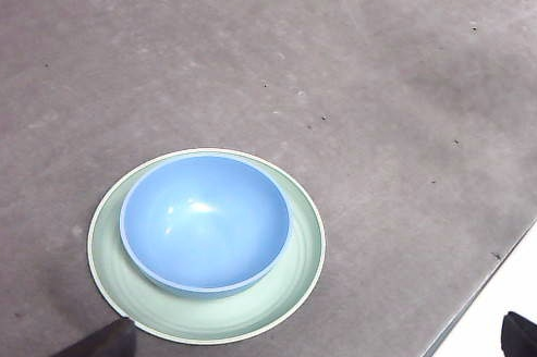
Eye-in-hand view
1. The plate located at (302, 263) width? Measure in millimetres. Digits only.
201
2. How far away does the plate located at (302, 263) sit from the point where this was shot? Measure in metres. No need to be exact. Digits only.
0.45
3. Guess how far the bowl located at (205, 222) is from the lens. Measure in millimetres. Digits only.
467
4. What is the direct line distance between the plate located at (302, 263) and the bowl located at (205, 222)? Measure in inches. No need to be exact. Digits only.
4
